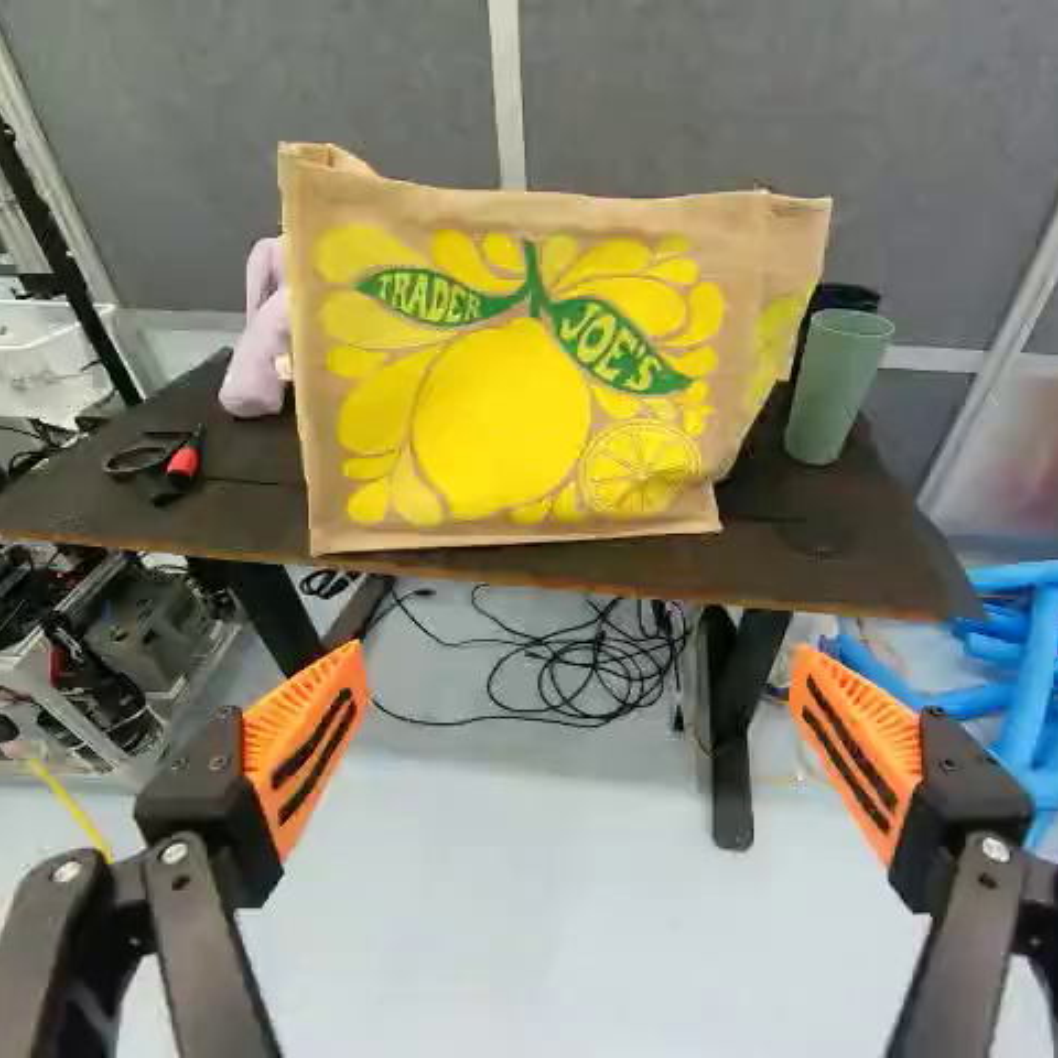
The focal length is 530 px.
Question: Looking at the bag, how wide is it? Tell me briefly.
Answer: Approximately 0.43 m.

Question: What distance is the green cup from the camera at? Tell me briefly.
Answer: 0.63 m or so.

